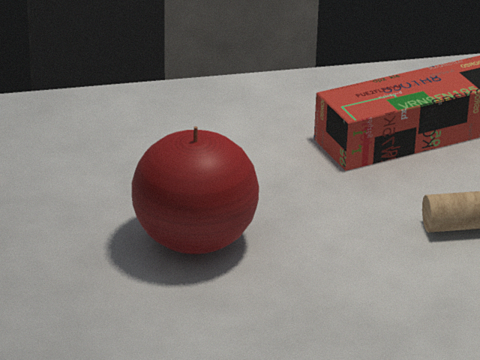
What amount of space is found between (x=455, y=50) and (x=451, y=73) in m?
1.87

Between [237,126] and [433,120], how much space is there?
0.473 feet

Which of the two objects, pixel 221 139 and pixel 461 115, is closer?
pixel 221 139

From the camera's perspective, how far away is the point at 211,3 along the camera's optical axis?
112.22 inches

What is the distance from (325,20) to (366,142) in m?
2.00

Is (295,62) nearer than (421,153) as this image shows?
No

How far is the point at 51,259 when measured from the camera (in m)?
1.09

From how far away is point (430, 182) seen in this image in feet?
3.88

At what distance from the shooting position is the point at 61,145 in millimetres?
1214

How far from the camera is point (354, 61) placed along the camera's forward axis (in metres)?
3.04

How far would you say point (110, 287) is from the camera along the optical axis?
3.511ft

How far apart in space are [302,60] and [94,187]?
180.5 centimetres

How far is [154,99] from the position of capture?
1.27m

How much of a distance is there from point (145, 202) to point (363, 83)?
0.737 ft

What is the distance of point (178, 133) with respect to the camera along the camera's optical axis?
3.566ft

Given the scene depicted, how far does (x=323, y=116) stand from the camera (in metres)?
1.20

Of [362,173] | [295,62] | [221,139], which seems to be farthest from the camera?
[295,62]

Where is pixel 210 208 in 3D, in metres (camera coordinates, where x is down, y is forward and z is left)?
(0.018, 1.058, 0.018)

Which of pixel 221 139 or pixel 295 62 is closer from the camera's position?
pixel 221 139

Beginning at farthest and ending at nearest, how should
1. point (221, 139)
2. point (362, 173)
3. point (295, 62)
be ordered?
point (295, 62) → point (362, 173) → point (221, 139)

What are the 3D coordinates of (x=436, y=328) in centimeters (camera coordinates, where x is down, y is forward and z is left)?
(9.1, 104.1, -12.1)

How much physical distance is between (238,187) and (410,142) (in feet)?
0.61

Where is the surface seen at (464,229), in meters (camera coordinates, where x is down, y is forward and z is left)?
(0.033, 1.125, -0.149)
